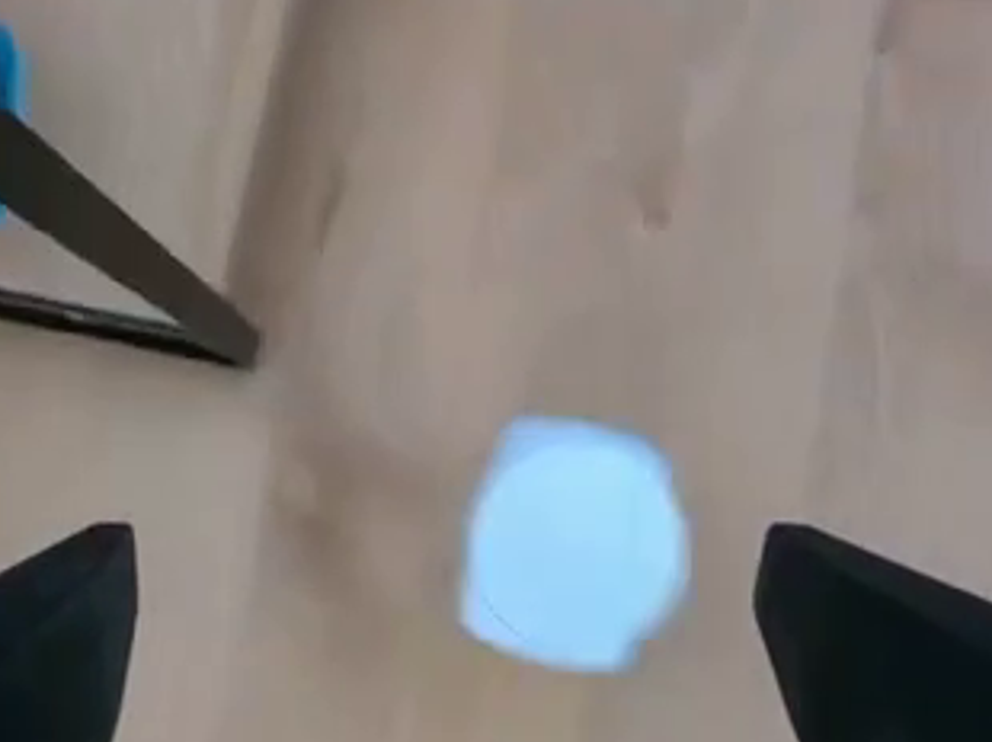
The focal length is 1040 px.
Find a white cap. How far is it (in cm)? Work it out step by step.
Position in the image: (577, 526)
Opposite edges: (468, 533), (690, 560)
Size in the image = √((690 − 468)² + (560 − 533)²) = 224 px
True size ≈ 4.1 cm
Depth = focal length × true size / size in the image = 1040 × 4.1 / 224 = 19.0 cm
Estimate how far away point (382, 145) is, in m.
0.289
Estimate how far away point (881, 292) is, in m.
0.270
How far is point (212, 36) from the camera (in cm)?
24.7
